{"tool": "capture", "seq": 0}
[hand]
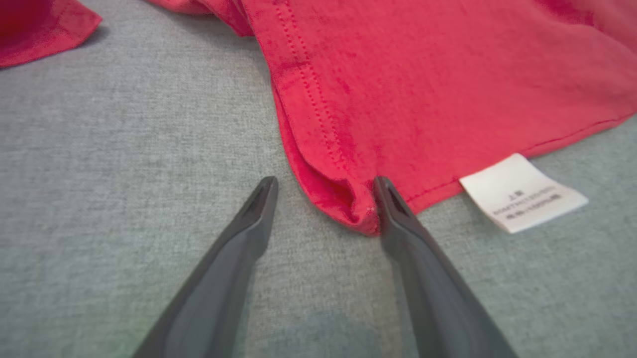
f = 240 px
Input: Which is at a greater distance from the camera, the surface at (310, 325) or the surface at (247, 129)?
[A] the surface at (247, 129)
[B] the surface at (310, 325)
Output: [A] the surface at (247, 129)
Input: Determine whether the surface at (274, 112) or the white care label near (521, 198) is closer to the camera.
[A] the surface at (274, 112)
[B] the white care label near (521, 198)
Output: [B] the white care label near (521, 198)
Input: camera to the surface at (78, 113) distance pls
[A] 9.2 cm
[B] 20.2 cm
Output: [A] 9.2 cm
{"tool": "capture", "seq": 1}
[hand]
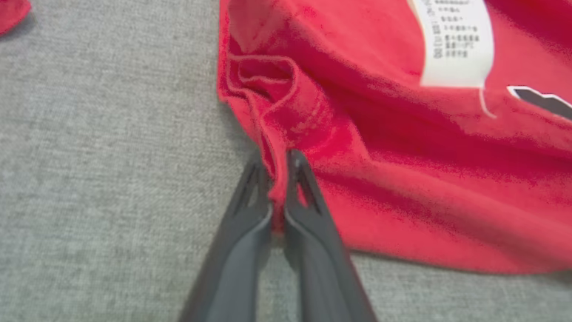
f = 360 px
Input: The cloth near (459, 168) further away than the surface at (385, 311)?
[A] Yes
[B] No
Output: [A] Yes
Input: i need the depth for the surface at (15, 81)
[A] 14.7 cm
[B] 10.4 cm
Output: [B] 10.4 cm
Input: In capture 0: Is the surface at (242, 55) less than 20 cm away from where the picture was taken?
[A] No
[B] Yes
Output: [B] Yes
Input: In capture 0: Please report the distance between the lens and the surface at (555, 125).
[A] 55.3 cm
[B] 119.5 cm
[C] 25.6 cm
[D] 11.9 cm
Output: [D] 11.9 cm
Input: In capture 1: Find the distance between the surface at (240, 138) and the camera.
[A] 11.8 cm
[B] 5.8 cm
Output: [A] 11.8 cm
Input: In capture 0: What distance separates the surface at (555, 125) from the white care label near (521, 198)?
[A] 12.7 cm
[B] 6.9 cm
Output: [B] 6.9 cm
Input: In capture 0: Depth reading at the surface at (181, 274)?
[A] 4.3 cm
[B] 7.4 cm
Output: [B] 7.4 cm
